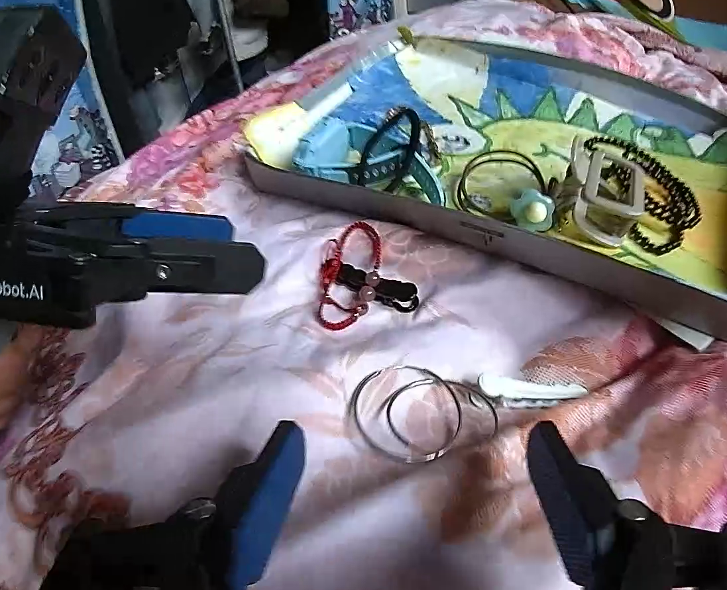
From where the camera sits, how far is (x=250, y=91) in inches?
18.68

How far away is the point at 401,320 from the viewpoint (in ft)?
0.679

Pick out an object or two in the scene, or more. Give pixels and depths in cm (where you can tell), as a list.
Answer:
- red bracelet (346, 277)
- silver hoops (416, 413)
- box (496, 238): 20.1 cm
- white hair clip (532, 390): 17.1 cm

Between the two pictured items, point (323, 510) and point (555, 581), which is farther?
point (323, 510)

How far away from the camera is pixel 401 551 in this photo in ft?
0.335

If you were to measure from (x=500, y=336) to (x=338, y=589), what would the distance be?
0.142 m

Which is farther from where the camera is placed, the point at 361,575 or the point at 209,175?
the point at 209,175

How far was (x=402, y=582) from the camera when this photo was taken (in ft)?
0.313

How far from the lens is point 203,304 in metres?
0.225

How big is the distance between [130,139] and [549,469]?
972 mm

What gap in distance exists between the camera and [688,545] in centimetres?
5.0

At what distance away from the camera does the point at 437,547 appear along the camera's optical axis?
10.2 cm

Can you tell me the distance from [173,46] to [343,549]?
3.578 feet

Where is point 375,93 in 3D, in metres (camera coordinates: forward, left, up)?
(0.345, -0.007, 0.187)

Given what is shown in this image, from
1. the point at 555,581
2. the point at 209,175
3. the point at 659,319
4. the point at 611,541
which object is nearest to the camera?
the point at 611,541

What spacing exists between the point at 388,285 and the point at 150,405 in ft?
0.429

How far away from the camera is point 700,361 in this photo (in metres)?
0.139

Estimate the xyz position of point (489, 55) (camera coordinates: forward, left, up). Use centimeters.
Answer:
(34.4, -11.8, 24.4)
